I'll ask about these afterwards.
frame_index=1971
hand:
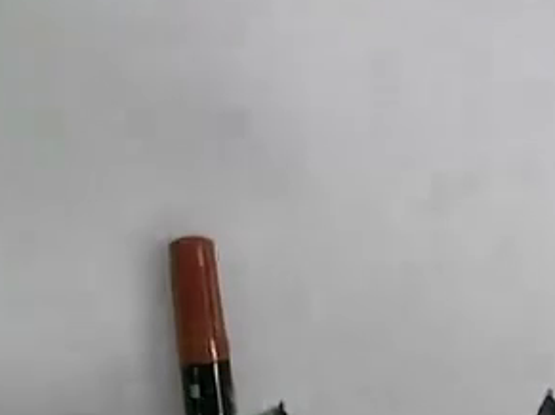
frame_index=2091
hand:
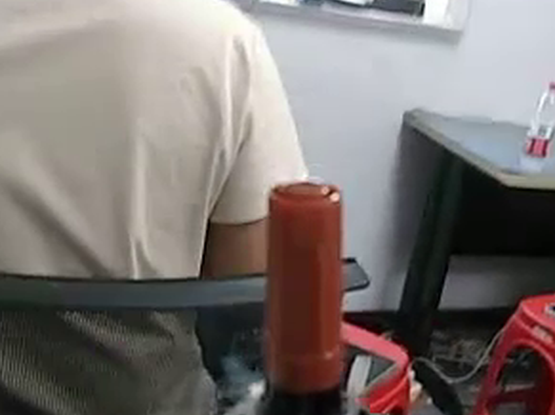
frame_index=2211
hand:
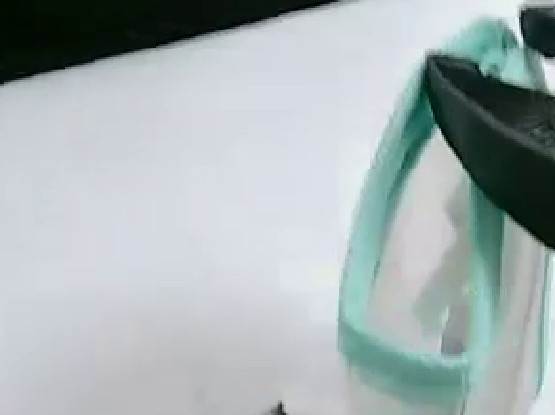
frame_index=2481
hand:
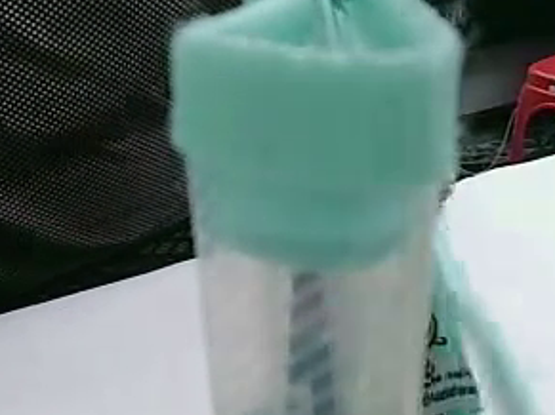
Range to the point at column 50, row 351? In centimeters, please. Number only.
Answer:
40.5
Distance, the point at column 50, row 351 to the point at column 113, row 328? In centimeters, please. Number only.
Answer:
3.0
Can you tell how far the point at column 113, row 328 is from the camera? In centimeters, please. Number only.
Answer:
41.3
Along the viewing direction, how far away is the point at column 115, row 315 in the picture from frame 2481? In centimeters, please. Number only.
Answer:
42.2
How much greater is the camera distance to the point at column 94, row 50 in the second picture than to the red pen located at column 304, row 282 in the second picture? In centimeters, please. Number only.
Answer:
64.6
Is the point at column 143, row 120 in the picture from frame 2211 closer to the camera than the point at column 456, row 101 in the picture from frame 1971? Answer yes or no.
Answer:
no
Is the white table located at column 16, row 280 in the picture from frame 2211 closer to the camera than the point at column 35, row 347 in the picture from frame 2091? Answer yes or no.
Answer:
yes
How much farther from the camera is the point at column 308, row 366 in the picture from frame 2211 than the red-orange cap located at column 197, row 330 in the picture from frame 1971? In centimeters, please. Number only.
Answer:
20.9
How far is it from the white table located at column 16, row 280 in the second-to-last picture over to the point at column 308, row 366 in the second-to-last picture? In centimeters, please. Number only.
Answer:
16.6
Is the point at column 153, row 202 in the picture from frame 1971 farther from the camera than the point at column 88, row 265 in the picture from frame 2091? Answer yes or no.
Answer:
no
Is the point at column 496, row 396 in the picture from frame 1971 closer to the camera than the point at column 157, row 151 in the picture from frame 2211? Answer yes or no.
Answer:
yes
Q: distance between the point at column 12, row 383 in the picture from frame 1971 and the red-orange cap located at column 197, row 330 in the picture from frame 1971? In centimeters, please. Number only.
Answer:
4.2
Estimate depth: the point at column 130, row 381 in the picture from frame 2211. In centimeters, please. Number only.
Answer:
40.8
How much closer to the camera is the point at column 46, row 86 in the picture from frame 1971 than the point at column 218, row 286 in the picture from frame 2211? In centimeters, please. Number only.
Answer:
23.7
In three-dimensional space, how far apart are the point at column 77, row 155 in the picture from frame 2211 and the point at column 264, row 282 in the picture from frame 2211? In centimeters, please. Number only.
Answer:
15.2
